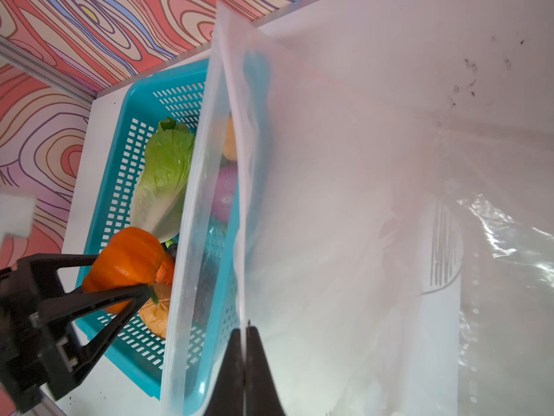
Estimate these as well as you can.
Question: Depth reading at the spot at (28,345)? In meters, please.
Answer: 0.143 m

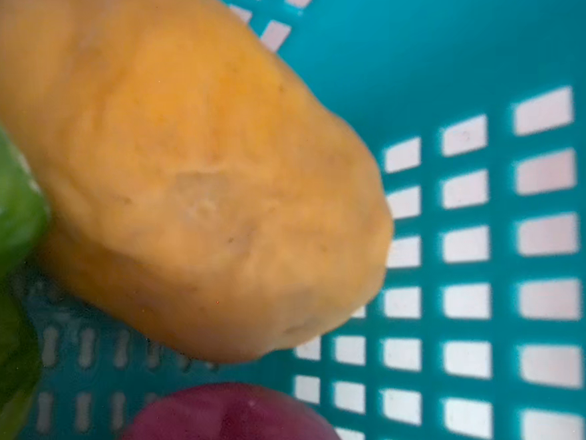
Question: Depth reading at the spot at (469,349)? In meters, please.
Answer: 0.093 m

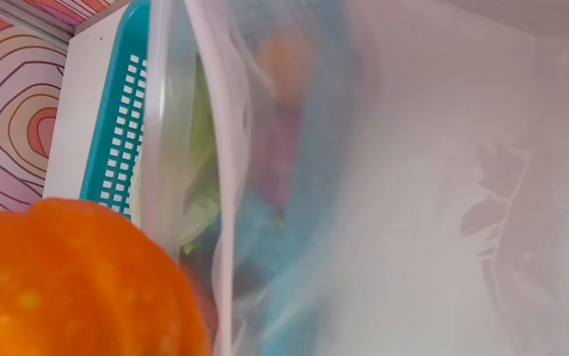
Question: Depth reading at the spot at (102,326)? In meters, please.
Answer: 0.067 m

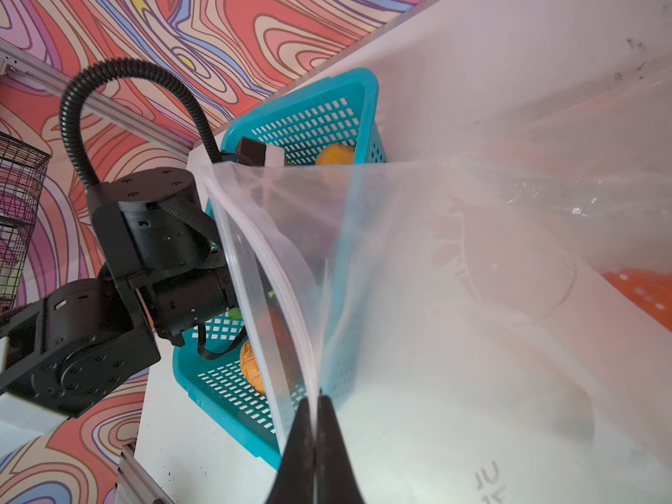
Question: Depth reading at the spot at (485,63)? In meters, please.
Answer: 0.318 m

